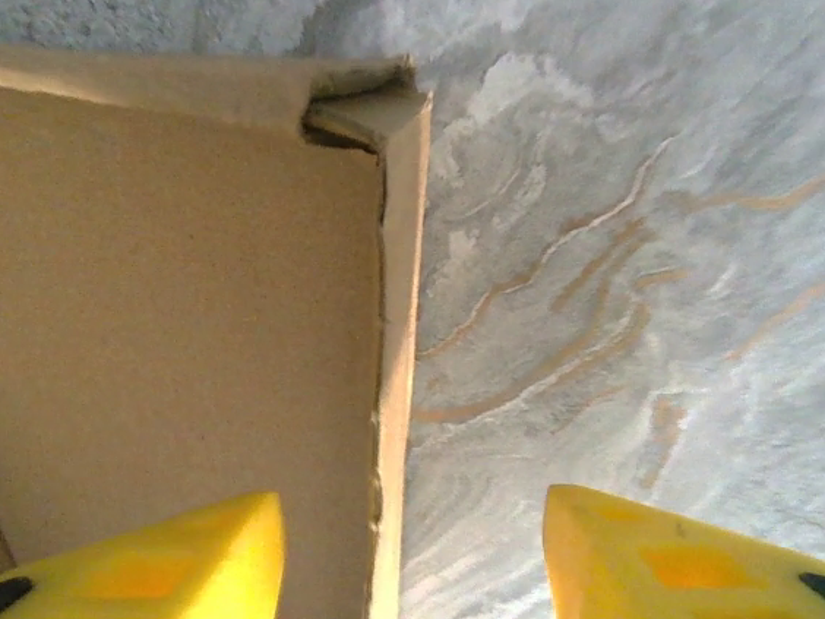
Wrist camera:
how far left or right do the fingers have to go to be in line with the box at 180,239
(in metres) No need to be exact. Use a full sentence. Taken left-right from the claw, the box at 180,239 is located 0.05 metres to the left.
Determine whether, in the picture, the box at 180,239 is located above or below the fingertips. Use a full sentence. In the picture, the box at 180,239 is above the fingertips.
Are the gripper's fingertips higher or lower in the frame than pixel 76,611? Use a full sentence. In the frame, the gripper's fingertips appear higher than pixel 76,611.
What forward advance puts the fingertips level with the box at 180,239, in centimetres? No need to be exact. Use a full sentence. Moving straight along its axis, the tool tip reaches the level of the box at 180,239 after 4 centimetres.
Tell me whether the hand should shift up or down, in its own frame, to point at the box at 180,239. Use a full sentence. In gripper coordinates, the vertical direction toward the box at 180,239 is up.
